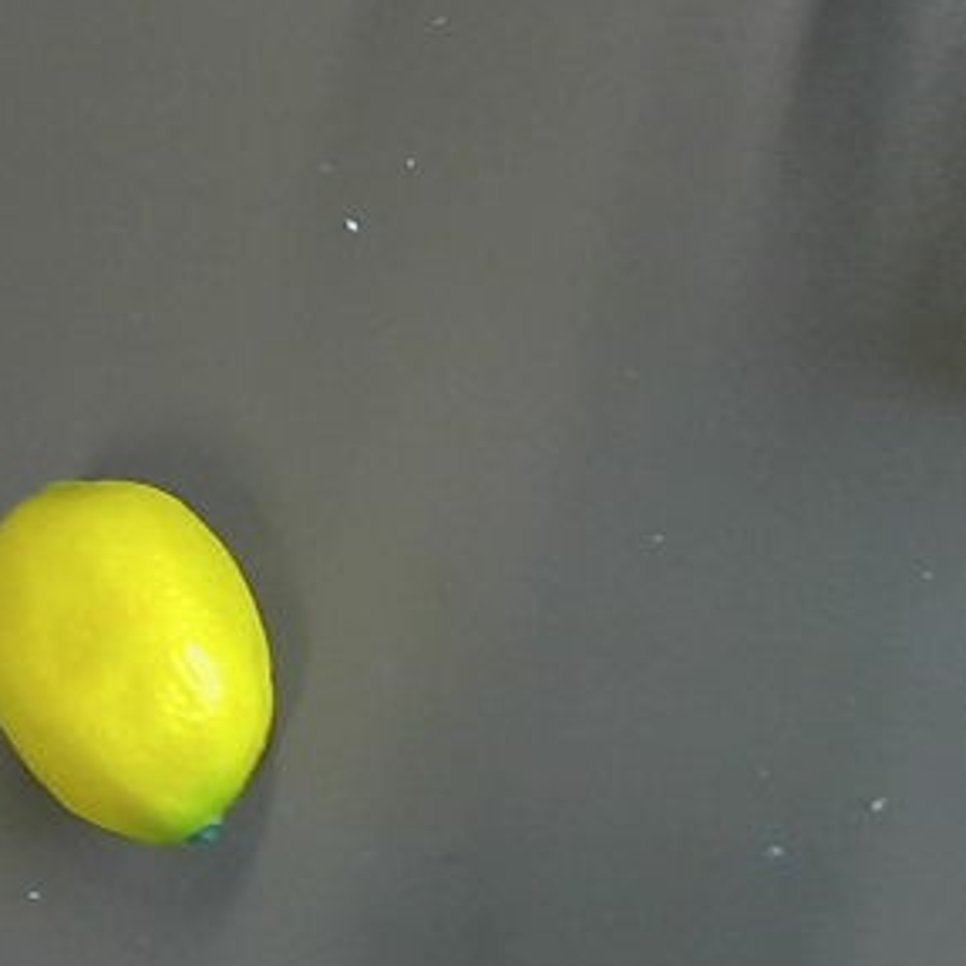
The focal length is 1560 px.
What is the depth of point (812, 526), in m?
0.390
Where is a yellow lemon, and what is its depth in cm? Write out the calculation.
Position in the image: (109, 614)
Edges: (119, 483), (119, 833)
Size in the image = 833 - 483 = 350 px
Real size ~ 8.0 cm
Distance from the camera = focal length * real size / size in the image = 1560 * 8.0 / 350 = 35.7 cm
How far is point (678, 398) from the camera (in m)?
0.402
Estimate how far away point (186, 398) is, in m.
0.420
